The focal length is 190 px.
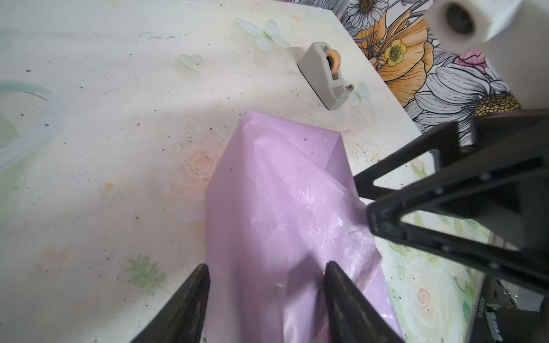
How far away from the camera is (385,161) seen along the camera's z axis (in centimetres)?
14.7

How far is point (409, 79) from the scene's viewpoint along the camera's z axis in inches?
22.29

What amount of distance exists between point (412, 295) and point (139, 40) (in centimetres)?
51.7

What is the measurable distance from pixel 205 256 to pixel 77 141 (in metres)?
0.162

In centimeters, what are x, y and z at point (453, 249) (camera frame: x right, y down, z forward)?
(8.8, 3.8, 9.1)

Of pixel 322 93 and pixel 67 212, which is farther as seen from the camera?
pixel 322 93

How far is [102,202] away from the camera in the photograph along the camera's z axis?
176mm

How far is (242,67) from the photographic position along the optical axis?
326mm

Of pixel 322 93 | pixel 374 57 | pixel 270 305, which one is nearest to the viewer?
pixel 270 305

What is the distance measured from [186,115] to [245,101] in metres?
0.093

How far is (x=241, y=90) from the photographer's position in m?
0.305

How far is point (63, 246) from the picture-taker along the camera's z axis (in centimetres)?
15.4

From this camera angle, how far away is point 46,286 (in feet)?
0.466

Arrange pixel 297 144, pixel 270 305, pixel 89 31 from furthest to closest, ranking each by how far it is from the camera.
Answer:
pixel 89 31, pixel 297 144, pixel 270 305

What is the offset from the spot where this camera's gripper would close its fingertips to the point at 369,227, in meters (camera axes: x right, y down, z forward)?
(0.056, -0.020, 0.010)

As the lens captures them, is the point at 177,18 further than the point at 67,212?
Yes

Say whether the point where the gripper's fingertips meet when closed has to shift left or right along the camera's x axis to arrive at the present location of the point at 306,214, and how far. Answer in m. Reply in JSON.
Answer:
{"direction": "right", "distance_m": 0.021}

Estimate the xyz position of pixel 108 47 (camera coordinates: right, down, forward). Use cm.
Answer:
(-19.8, -13.7, 24.0)

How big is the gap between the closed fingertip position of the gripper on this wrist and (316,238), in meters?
0.030

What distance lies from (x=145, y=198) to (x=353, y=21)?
764 millimetres

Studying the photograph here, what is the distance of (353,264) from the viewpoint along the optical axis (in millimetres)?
102

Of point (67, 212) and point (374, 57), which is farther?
point (374, 57)

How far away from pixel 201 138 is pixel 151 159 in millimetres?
60

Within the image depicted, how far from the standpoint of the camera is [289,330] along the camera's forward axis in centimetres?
7.6

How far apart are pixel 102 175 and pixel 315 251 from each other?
204 mm

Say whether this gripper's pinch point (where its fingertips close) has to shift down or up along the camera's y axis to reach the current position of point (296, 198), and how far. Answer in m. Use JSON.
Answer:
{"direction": "up", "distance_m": 0.034}

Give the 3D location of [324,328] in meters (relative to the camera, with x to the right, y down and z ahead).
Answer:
(0.026, 0.068, 0.086)
